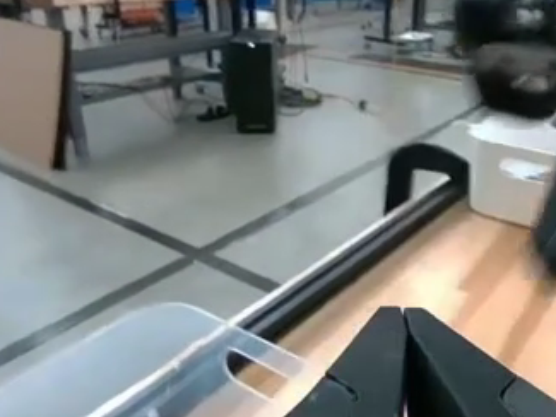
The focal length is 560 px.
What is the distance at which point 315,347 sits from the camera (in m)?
0.374

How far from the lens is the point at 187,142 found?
358.4 centimetres

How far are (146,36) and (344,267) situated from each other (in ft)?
12.209

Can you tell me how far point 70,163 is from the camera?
3.295m

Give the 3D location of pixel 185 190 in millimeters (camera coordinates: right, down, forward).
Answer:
(-454, -87, 2905)

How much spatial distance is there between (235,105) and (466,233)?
11.001 ft

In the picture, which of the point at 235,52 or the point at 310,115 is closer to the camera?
the point at 235,52

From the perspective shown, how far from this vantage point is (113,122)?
3.964 metres

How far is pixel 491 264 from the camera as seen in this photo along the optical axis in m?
0.463

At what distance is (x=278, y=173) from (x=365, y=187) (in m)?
0.501

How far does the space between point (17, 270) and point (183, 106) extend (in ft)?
7.100

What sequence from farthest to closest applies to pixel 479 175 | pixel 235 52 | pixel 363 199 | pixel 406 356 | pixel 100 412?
pixel 235 52 → pixel 363 199 → pixel 479 175 → pixel 100 412 → pixel 406 356

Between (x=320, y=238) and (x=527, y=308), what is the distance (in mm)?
1983

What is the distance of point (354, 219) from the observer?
8.293 feet

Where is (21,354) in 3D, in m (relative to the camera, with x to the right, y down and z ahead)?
(-0.771, 0.447, 1.778)

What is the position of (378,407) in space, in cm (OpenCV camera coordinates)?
(1.2, 2.4, 6.3)

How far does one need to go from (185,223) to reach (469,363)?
99.81 inches

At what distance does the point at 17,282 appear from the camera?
215.6 cm

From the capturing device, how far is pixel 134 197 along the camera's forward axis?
2831 mm

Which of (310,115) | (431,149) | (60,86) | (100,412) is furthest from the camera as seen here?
(310,115)

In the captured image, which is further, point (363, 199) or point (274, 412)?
point (363, 199)

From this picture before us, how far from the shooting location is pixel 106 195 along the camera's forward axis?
112.63 inches

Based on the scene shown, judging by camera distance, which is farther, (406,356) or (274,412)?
(274,412)
